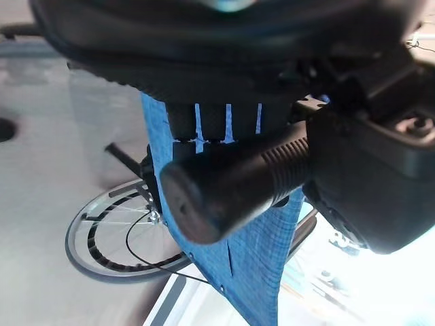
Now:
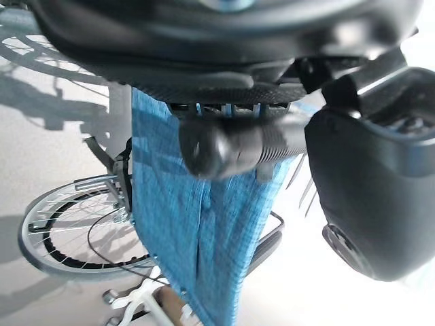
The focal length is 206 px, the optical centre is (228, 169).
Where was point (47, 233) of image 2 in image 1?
[92, 239]
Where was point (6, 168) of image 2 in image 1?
[45, 184]
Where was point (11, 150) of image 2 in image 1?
[46, 167]
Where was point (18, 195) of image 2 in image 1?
[60, 207]
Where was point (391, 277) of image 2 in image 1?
on the gripper
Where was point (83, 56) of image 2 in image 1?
on the gripper
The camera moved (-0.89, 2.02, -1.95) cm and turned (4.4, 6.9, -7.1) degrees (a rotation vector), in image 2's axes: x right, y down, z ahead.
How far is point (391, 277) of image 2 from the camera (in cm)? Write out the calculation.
Same point in image 1: it moves with the camera, so can't triangulate
Depth ≈ 6.6 cm
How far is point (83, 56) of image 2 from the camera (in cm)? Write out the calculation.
Same point in image 1: it moves with the camera, so can't triangulate
Depth ≈ 4.6 cm
